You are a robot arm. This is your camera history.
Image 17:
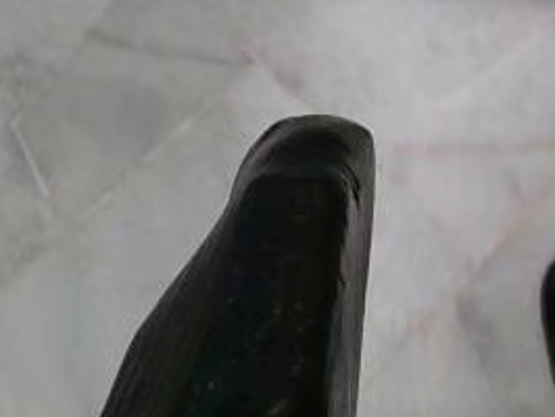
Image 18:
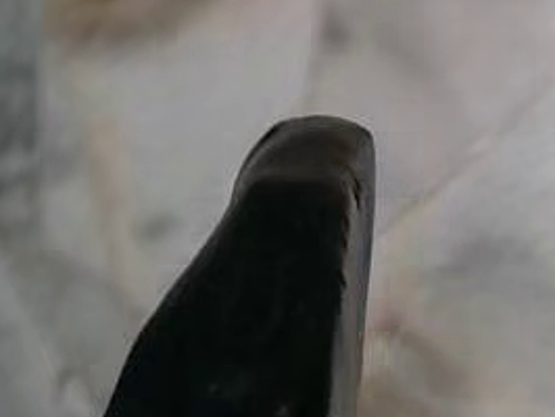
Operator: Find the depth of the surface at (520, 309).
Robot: 636 millimeters
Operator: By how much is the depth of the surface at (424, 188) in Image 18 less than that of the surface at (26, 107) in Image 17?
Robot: 109 millimeters
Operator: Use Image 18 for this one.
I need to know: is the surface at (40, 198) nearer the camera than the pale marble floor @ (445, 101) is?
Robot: No
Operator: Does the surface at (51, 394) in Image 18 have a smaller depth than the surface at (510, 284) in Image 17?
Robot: No
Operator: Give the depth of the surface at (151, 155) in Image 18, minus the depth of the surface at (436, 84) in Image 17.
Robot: 104 millimeters
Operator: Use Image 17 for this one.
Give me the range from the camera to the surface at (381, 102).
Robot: 668 millimeters
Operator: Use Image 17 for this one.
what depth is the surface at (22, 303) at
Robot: 752 millimeters
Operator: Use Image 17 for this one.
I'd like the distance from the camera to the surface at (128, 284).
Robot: 723 millimeters
